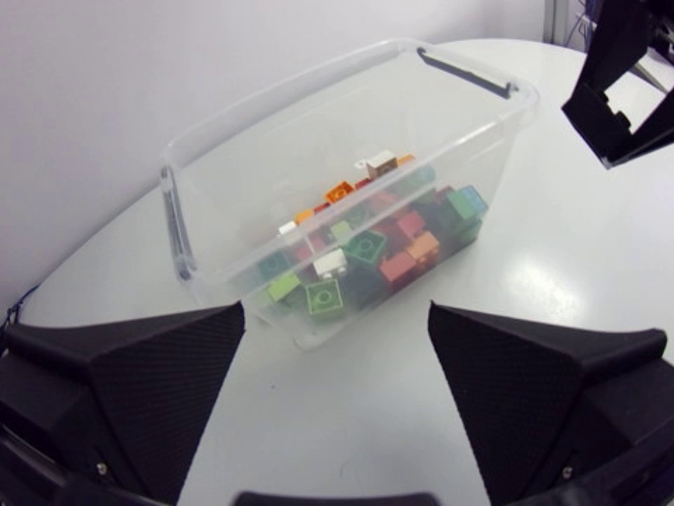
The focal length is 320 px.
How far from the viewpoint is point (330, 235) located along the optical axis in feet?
0.53

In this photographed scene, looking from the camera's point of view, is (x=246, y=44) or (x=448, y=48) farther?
(x=448, y=48)

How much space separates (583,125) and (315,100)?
25.2 centimetres

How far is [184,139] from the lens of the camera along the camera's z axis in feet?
0.82

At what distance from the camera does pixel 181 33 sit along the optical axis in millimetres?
391

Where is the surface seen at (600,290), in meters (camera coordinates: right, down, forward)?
(0.283, 0.047, 0.255)

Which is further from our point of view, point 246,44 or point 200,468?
point 246,44

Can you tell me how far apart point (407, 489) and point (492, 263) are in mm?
237

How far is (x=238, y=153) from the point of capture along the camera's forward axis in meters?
0.29

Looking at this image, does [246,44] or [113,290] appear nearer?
[113,290]

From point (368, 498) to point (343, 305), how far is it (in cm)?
17.5

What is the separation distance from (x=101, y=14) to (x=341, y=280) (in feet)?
1.76

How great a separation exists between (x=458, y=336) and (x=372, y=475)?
0.21 metres

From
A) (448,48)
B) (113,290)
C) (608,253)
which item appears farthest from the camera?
(448,48)

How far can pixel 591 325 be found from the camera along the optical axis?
240 millimetres

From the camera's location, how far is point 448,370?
0.09 metres

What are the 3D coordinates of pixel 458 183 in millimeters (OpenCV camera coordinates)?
(93, -52, 227)

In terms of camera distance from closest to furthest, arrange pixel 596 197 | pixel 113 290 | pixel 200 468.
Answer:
pixel 200 468, pixel 596 197, pixel 113 290

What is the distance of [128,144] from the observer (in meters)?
0.46

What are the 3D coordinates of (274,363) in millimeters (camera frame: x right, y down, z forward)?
(-62, 111, 302)

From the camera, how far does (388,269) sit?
262 mm

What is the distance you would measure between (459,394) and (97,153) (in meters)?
0.62

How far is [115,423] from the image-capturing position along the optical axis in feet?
0.14
